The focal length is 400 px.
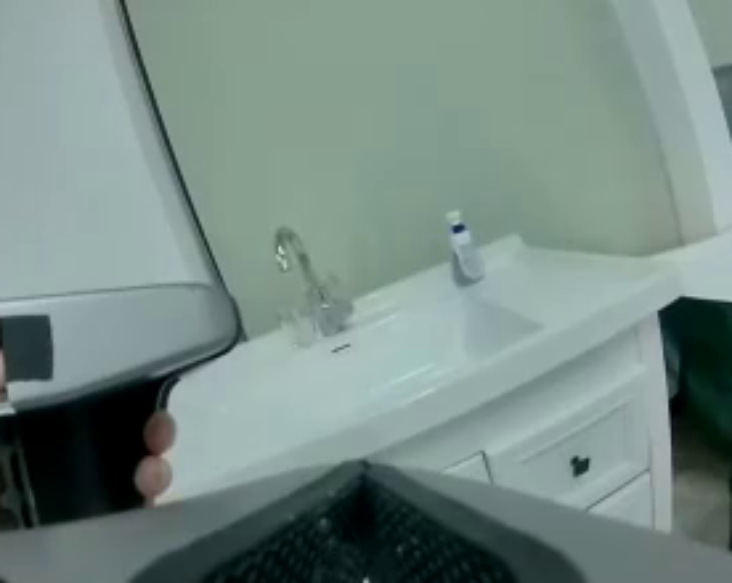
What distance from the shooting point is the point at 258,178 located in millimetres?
977

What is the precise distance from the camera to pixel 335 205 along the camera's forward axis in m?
1.012

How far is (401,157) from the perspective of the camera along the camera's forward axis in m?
1.018

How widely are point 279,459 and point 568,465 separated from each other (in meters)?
0.414

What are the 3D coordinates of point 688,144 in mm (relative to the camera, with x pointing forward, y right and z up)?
(1038, 1054, 478)

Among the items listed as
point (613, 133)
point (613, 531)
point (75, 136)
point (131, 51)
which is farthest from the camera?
point (613, 133)

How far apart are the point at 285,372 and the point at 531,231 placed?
79.0 centimetres

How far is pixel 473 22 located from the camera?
3.238ft

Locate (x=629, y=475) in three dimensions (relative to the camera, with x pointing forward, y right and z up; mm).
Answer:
(560, 436, -312)

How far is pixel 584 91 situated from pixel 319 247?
37.50 inches

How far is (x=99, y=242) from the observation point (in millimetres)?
803

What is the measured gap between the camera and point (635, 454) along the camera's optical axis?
0.553 metres

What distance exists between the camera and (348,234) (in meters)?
1.028

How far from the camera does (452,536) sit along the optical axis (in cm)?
7.1

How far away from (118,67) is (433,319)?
2.981 feet

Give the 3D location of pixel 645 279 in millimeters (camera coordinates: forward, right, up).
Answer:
(479, 384, 14)

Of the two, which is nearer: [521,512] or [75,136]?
[521,512]

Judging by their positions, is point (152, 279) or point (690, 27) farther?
point (690, 27)

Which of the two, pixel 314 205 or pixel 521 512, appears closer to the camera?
pixel 521 512

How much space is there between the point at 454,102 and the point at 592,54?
54.0 cm

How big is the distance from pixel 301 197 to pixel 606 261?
0.717 metres

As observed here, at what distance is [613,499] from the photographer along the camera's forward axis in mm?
562

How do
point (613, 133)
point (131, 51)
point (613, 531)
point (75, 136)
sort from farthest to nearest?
point (613, 133), point (131, 51), point (75, 136), point (613, 531)
